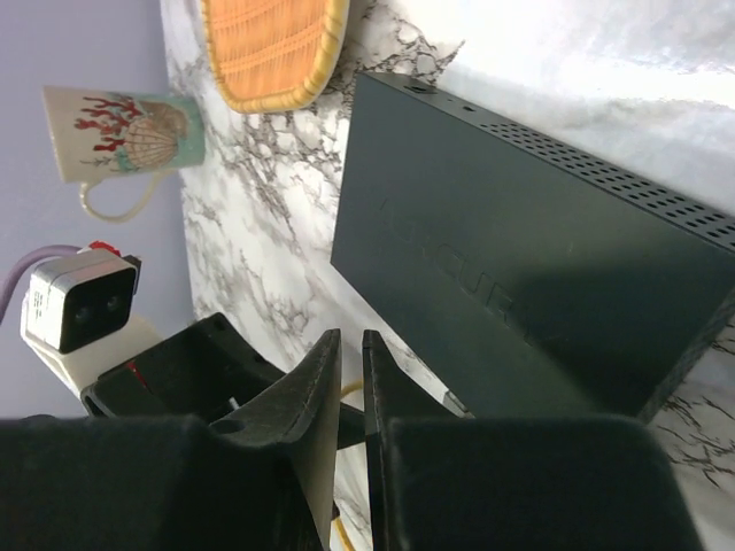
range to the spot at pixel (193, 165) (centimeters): 50.8
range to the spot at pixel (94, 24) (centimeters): 53.1
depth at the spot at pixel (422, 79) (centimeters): 19.7
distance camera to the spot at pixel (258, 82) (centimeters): 29.6
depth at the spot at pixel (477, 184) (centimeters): 15.0
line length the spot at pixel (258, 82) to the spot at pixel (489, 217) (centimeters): 21.6
